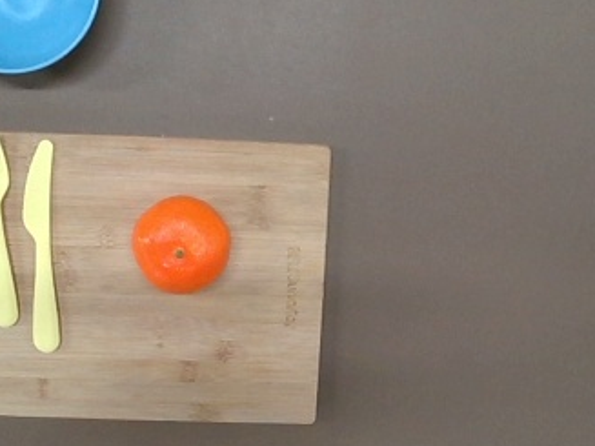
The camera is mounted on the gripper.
Depth estimate for the surface at (202, 317), please. (Unit: cm) Format: JSON
=> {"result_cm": 58.6}
Depth estimate for the surface at (333, 405), please. (Unit: cm) Format: JSON
=> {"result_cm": 61.8}
Depth estimate for the surface at (332, 324), please. (Unit: cm) Format: JSON
=> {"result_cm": 60.8}
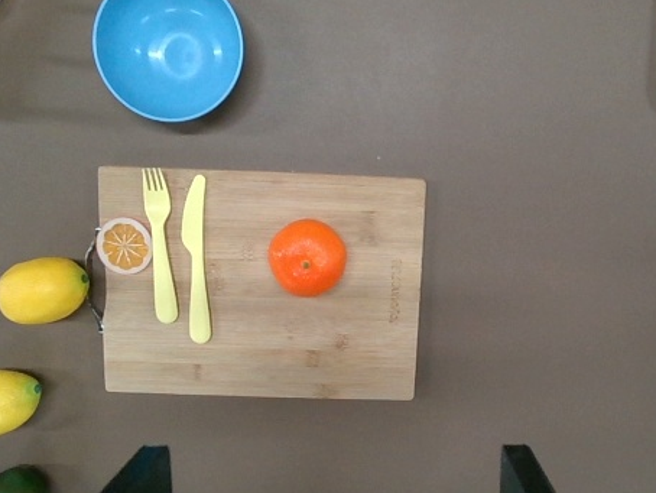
Depth estimate for the surface at (363, 122), please. (Unit: cm) Format: JSON
=> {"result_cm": 57.3}
Depth estimate for the surface at (312, 135), please. (Unit: cm) Format: JSON
=> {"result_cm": 57.7}
Depth estimate for the surface at (335, 52), please. (Unit: cm) Format: JSON
=> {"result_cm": 56.4}
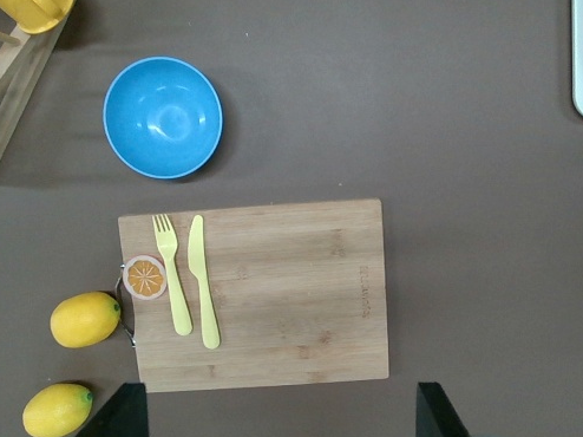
Depth estimate for the surface at (491, 20), please. (Unit: cm) Format: JSON
=> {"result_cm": 54.0}
Depth estimate for the surface at (25, 170), please. (Unit: cm) Format: JSON
=> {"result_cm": 59.4}
Depth estimate for the surface at (386, 147), please. (Unit: cm) Format: JSON
=> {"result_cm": 56.6}
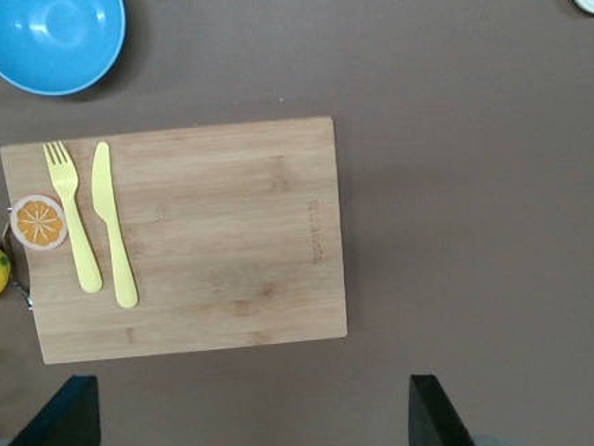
Depth estimate for the surface at (336, 310), please. (Unit: cm) Format: JSON
=> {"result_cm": 57.4}
Depth estimate for the surface at (44, 4), please. (Unit: cm) Format: JSON
=> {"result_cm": 47.4}
Depth estimate for the surface at (397, 105), please. (Unit: cm) Format: JSON
=> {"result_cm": 52.9}
